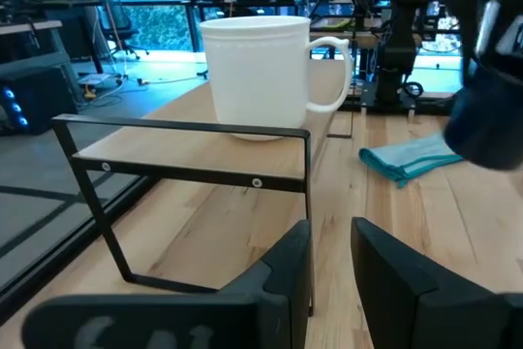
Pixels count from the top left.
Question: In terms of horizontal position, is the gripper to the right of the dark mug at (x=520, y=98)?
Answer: no

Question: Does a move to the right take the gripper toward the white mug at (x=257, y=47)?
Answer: no

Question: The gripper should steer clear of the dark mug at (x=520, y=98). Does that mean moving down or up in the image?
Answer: down

